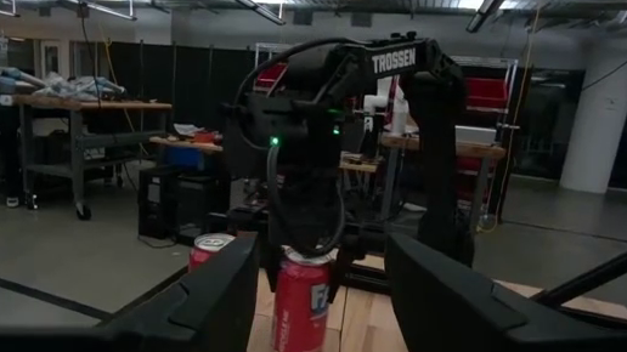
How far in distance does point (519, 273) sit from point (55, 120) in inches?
161.68

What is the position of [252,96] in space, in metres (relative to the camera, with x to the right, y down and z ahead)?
(-0.055, -0.071, 0.350)

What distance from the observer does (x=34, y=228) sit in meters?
2.927

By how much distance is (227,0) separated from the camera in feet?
16.158

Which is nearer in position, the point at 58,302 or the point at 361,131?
the point at 58,302

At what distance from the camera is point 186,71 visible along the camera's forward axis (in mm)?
4737

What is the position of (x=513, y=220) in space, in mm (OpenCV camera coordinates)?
(2084, 466, 4228)

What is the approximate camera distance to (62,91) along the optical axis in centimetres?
334.1

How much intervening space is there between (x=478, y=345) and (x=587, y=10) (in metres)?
5.603

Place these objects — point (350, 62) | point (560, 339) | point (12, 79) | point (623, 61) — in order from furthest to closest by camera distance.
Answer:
point (623, 61) > point (12, 79) > point (350, 62) > point (560, 339)

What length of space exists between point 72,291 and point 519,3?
4780 mm

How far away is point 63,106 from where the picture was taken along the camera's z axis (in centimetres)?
312.9

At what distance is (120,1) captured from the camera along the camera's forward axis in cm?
508.6

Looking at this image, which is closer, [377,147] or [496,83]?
[377,147]

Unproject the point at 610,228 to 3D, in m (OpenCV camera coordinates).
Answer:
(3.011, 0.539, 4.145)

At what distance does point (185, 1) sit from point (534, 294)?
17.645 feet

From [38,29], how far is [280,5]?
10.533 feet

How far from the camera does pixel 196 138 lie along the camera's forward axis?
3.178m

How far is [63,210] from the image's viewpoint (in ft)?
11.141

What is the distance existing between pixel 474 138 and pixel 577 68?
11.062 ft

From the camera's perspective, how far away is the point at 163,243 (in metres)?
2.945

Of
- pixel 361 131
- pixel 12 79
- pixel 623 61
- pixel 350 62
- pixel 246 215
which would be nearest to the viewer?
pixel 350 62

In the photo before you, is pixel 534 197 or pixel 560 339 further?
pixel 534 197
